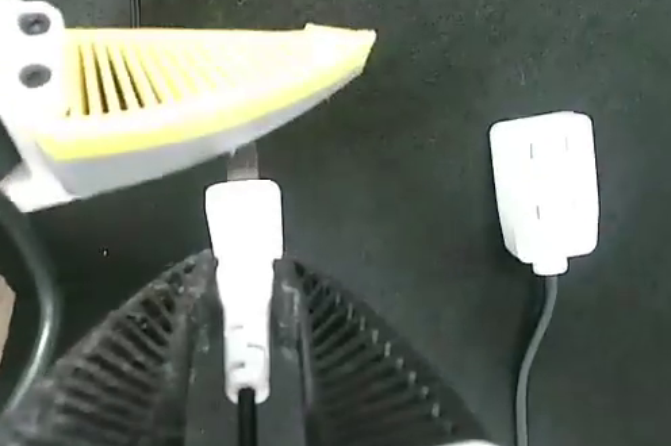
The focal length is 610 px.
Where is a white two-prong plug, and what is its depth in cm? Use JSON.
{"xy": [244, 233], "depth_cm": 12.9}
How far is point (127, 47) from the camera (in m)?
0.115
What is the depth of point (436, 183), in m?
0.235
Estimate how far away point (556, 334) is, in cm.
25.0
